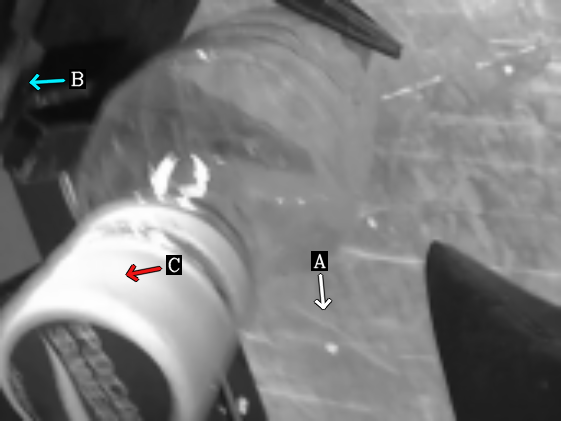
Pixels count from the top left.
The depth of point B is 0.160 meters.
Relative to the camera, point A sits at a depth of 0.460 meters.
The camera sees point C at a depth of 0.083 meters.
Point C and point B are 0.100 meters apart.
